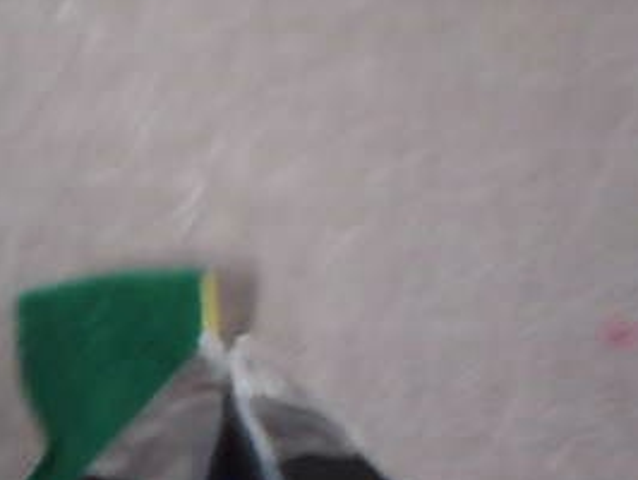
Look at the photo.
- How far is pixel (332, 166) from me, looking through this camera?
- 40.0 centimeters
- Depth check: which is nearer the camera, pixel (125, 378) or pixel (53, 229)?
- pixel (125, 378)
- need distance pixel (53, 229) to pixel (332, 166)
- 11.2 centimeters
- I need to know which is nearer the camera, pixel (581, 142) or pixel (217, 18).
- pixel (581, 142)
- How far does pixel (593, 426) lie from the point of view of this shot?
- 33.8 centimeters
